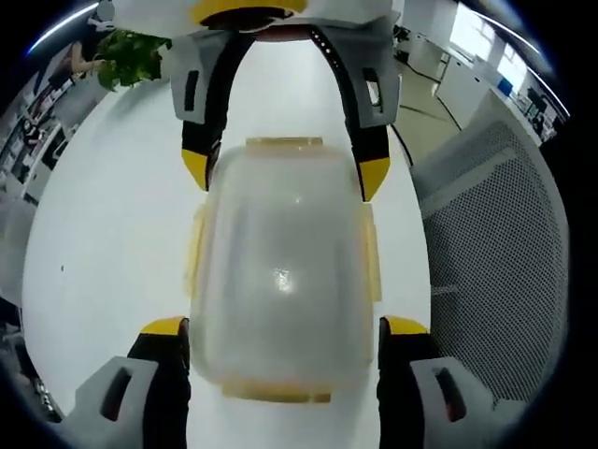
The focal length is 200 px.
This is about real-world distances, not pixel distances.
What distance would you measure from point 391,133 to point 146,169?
388 mm

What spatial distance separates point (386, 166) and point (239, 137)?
21.2cm

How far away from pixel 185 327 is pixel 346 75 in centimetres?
15.6

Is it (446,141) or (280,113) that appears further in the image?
(280,113)

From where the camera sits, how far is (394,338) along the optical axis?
0.251ft

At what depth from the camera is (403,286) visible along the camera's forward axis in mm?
173

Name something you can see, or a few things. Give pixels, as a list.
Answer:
- green plant [131,56]
- white table [103,234]
- clear plastic container [280,271]

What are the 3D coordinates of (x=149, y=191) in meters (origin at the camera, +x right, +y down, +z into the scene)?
(-0.203, -0.050, 0.221)

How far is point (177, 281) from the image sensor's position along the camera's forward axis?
177 millimetres

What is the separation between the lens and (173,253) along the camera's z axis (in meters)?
0.188

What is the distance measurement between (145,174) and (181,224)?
0.431 feet

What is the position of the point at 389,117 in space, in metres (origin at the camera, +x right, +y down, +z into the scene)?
(0.051, -0.059, 0.086)

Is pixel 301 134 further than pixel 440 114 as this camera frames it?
No

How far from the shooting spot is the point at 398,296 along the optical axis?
0.557 ft

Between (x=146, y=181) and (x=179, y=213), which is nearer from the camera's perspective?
(x=179, y=213)

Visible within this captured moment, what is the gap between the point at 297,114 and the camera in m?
0.268

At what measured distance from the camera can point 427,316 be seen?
159 millimetres

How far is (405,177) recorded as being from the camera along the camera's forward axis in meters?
0.224
